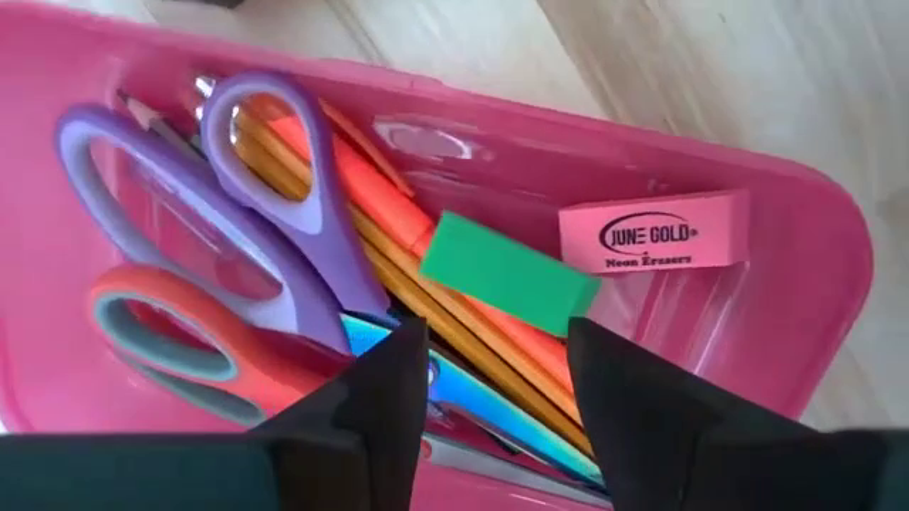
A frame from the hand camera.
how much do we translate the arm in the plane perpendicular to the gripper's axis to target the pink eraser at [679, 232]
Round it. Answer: right by 5 centimeters, up by 2 centimeters
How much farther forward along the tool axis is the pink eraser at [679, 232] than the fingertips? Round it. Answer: about 2 centimeters
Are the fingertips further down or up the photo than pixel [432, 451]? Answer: up
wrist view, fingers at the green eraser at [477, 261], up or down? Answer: up
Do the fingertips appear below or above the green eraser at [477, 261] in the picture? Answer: below
